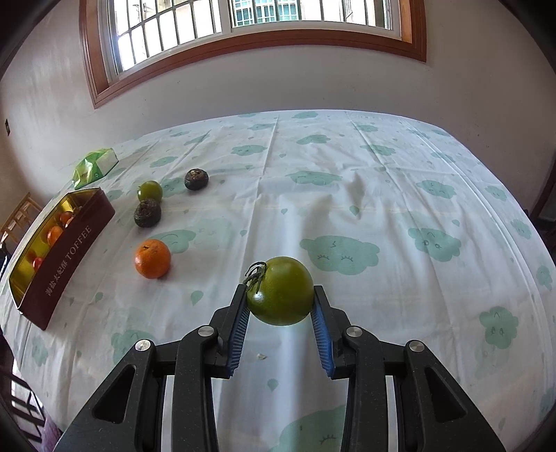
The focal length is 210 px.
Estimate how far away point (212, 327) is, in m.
0.079
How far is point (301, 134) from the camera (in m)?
0.390
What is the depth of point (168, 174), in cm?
32.2
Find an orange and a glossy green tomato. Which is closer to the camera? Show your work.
Orange: pixel (153, 256), depth ≈ 16.8 cm
Glossy green tomato: pixel (282, 300), depth ≈ 10.1 cm
Comparison: 10.1 < 16.8
Closer: glossy green tomato
